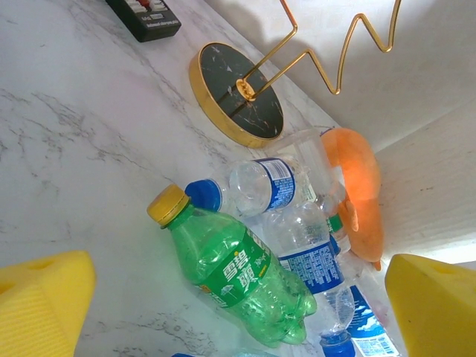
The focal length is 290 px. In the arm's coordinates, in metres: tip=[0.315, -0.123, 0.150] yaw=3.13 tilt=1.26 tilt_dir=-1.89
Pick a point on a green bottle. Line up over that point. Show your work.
Green bottle: pixel (238, 271)
Spot straight below the gripper: (88, 318)
Gap right in the picture ≈ 0.076 m
Gap up in the picture ≈ 0.035 m
Picture right, in the arm's axes = (cos(yaw), sin(yaw)) = (cos(3.13), sin(3.13)) = (-1.000, 0.012)
Picture up, in the arm's axes = (-sin(yaw), cos(yaw)) = (-0.012, -1.000)
Move = gap right × picture right + gap up × picture up = 0.076 × (-1.000, 0.012) + 0.035 × (-0.012, -1.000) = (-0.076, -0.034) m
Goal = tip + move = (0.315, -0.123) + (-0.076, -0.034) = (0.239, -0.157) m
Length of the move = √((-0.076)² + (-0.034)²) = 0.083 m
Already lined up (within 0.02 m)? 0.083 ≥ 0.02, so no
